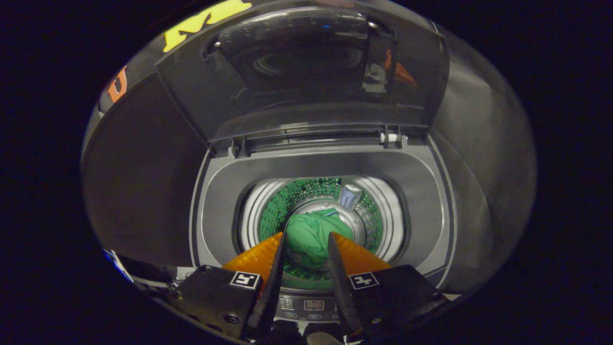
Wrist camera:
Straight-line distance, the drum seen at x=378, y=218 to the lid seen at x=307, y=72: 25.6 cm.
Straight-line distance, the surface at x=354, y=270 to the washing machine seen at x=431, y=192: 15.5 cm.
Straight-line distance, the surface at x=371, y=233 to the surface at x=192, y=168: 35.7 cm.
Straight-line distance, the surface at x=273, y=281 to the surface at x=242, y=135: 20.2 cm.
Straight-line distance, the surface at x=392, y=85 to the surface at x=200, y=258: 37.1 cm.
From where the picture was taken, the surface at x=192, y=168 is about 24.1 cm away.
